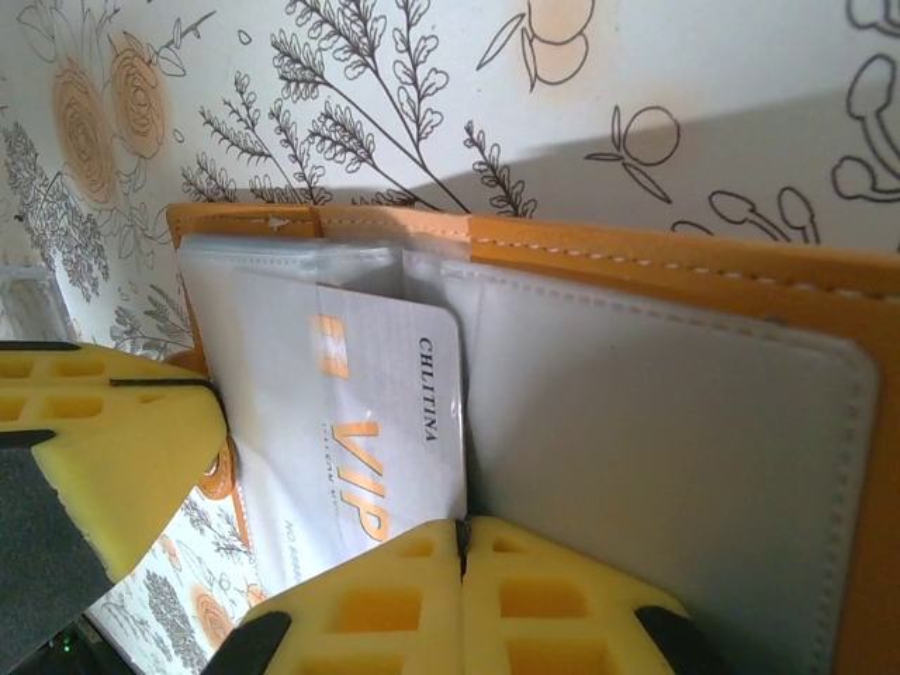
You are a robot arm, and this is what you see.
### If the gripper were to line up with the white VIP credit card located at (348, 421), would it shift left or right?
left

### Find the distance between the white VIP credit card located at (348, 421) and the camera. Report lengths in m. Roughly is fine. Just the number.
0.10

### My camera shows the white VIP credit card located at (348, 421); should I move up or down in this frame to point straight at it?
up

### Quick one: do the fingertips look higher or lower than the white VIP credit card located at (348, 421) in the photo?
lower

